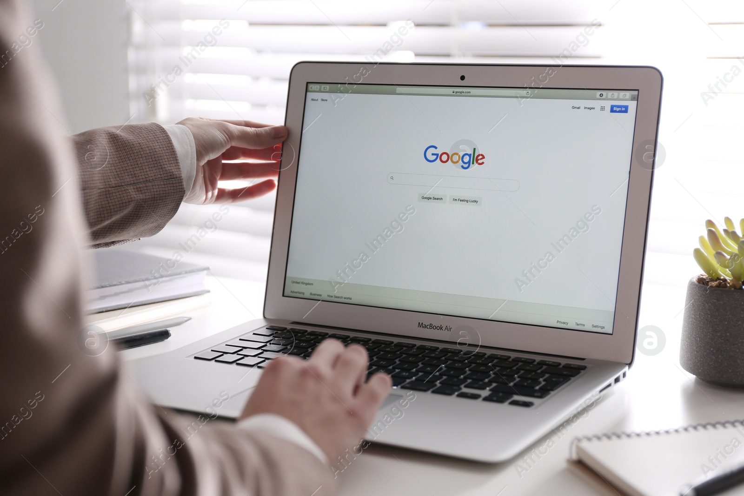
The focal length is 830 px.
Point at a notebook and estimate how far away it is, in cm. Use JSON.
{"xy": [141, 280], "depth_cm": 82.5}
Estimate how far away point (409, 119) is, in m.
0.748
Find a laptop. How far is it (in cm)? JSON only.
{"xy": [448, 248], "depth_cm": 72.1}
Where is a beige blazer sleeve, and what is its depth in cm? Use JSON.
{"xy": [127, 181], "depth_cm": 76.7}
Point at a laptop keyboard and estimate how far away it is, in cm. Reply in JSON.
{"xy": [411, 364], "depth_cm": 65.5}
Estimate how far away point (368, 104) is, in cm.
76.5
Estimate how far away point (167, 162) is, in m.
0.785
